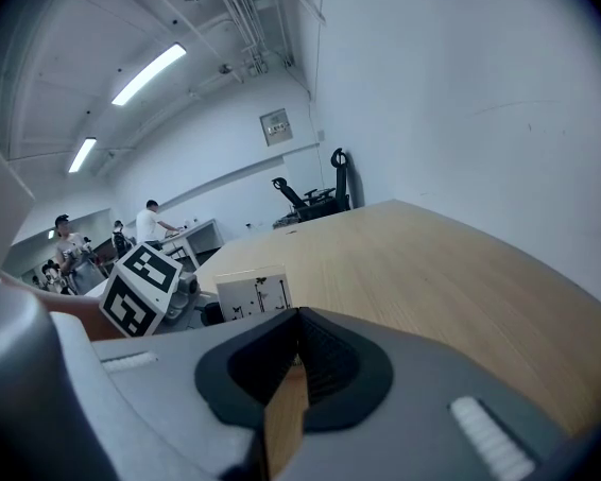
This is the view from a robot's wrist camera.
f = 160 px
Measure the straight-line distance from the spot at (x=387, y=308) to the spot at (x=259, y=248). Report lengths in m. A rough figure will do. 0.6
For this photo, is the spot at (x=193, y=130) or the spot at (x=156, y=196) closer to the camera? spot at (x=193, y=130)
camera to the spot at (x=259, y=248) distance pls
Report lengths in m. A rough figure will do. 0.7
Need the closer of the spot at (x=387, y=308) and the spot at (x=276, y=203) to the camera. spot at (x=387, y=308)
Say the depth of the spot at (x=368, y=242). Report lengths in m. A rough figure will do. 0.5
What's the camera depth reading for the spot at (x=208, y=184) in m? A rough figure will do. 2.8
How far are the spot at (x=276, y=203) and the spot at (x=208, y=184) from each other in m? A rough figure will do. 1.4
